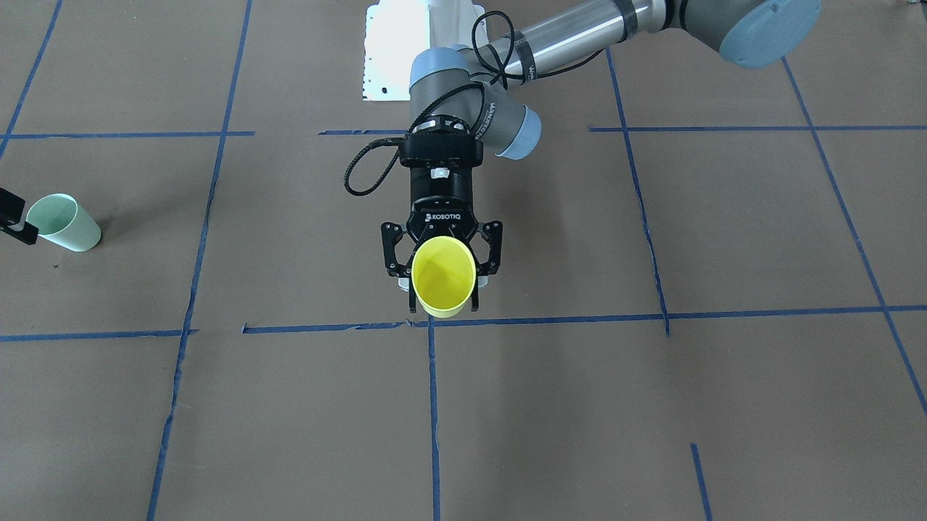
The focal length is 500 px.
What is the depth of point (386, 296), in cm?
84.9
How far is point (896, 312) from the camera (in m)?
0.883
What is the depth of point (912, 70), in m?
1.127
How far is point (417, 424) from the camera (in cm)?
76.8
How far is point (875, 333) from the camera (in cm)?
86.4
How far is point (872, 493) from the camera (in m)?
0.754
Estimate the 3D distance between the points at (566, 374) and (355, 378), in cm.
33.9
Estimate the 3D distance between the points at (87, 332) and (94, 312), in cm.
3.3
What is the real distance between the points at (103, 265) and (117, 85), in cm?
40.8
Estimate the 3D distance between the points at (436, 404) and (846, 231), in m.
0.834
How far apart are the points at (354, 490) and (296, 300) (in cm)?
31.7
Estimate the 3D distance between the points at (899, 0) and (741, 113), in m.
0.575
